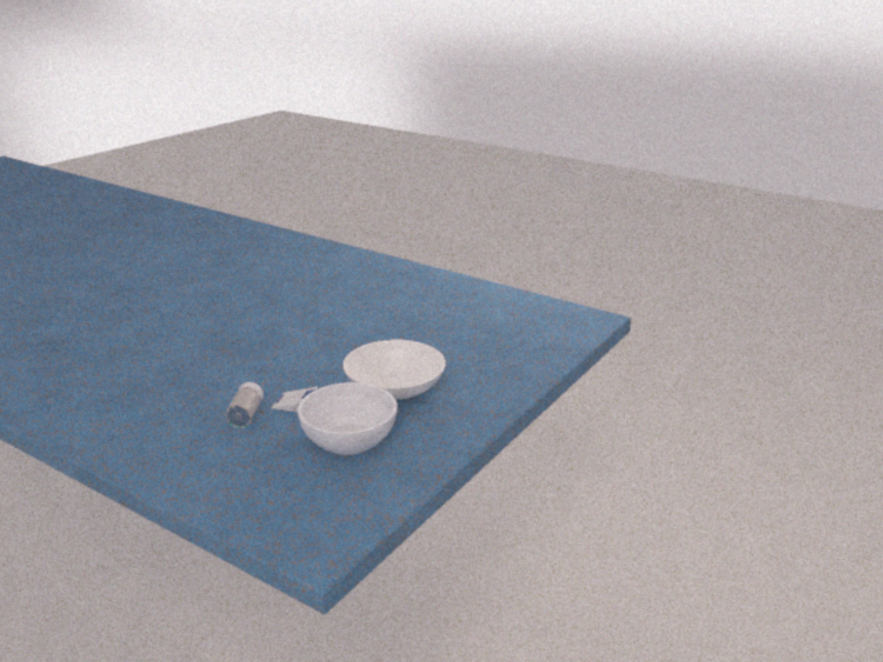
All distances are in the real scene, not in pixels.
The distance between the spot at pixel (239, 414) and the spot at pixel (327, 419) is 112 millimetres.
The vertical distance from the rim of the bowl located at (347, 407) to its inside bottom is 46 millimetres.
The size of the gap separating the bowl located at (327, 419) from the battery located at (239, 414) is 73 millimetres.
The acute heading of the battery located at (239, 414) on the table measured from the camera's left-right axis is 86 deg.
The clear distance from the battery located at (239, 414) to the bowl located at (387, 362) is 112 millimetres.
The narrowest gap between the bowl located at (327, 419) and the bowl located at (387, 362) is 12 millimetres.
